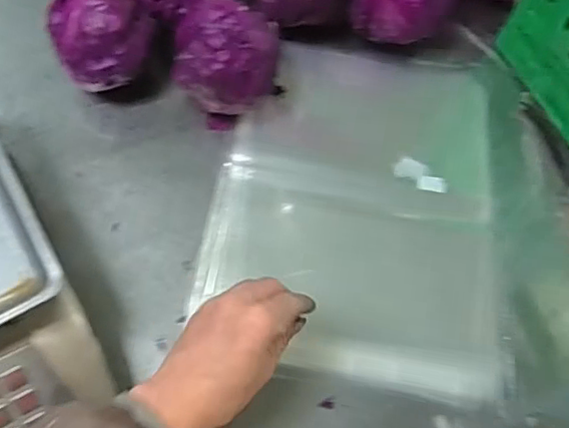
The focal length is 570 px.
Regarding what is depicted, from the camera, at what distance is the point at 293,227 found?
55.3cm

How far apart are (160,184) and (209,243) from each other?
0.086 metres

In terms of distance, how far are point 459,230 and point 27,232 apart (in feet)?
1.300

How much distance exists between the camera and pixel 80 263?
519 mm

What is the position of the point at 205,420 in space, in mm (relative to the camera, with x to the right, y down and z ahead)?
(-48, 121, 340)

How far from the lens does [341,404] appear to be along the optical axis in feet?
1.639

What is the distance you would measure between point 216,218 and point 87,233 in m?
0.126

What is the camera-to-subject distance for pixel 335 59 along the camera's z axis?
2.292 ft

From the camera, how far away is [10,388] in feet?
1.301

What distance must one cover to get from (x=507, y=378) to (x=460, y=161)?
23.1cm

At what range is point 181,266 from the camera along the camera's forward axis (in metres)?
0.529

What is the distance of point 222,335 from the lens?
0.359 meters

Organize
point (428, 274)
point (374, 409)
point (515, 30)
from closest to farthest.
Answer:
point (374, 409) < point (428, 274) < point (515, 30)

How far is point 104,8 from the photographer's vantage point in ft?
1.708

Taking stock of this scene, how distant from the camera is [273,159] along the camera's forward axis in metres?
0.581

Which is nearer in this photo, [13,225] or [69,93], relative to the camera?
[13,225]

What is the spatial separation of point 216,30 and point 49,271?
0.273 m

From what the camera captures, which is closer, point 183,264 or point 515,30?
point 183,264

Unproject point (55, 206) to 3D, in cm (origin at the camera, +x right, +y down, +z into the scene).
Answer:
(-22.4, -0.7, 53.1)

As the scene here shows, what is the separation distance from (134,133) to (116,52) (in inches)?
3.61

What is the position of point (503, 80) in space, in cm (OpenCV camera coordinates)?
(25.0, -15.7, 68.6)

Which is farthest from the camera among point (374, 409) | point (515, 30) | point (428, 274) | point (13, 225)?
point (515, 30)

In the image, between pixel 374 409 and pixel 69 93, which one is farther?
pixel 69 93
